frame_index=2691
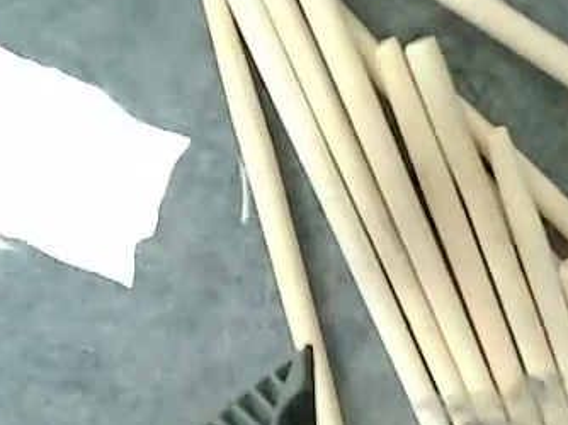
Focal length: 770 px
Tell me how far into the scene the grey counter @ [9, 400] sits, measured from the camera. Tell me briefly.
The grey counter @ [9, 400] is at a depth of 16.5 centimetres.

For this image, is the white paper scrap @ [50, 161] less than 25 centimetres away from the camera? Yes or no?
yes

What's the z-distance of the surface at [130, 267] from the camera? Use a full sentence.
The estimated depth of the surface at [130, 267] from the camera is 14.6 centimetres.

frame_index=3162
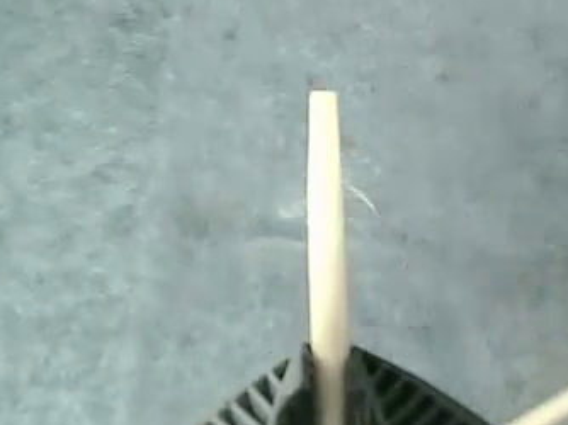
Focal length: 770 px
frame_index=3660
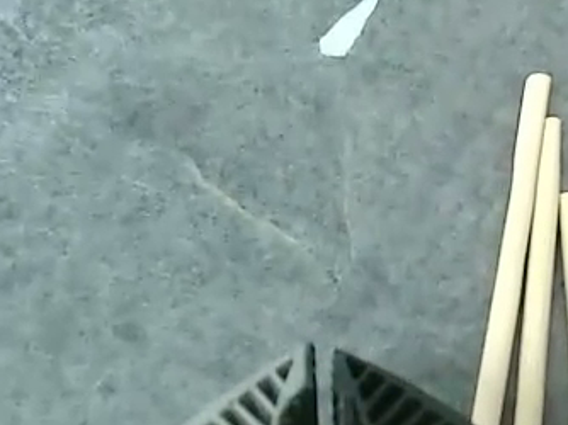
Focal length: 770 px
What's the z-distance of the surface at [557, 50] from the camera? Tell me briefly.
The depth of the surface at [557, 50] is 16.0 centimetres.

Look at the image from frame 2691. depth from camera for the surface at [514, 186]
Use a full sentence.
Looking through the camera, the surface at [514, 186] is about 12.5 centimetres away.

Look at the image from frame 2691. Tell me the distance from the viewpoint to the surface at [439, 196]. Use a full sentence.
The surface at [439, 196] lies at roughly 12.8 centimetres from the camera.

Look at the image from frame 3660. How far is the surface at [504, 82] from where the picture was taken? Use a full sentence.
In camera coordinates, the surface at [504, 82] has a depth of 15.9 centimetres.

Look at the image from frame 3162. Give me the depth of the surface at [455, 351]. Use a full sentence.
In camera coordinates, the surface at [455, 351] has a depth of 27.0 centimetres.

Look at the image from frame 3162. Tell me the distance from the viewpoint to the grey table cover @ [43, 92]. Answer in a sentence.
The distance from the camera to the grey table cover @ [43, 92] comes out to 29.5 centimetres.

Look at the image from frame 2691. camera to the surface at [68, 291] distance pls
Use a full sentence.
The picture puts the surface at [68, 291] at a depth of 15.0 centimetres.

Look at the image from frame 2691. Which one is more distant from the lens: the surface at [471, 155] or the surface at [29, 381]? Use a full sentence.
From the camera's viewpoint, the farther of the surface at [471, 155] and the surface at [29, 381] is the surface at [29, 381].

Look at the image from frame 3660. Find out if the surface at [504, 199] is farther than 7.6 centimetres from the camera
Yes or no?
yes

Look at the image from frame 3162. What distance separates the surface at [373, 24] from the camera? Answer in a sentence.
The distance from the camera to the surface at [373, 24] comes out to 28.1 centimetres.

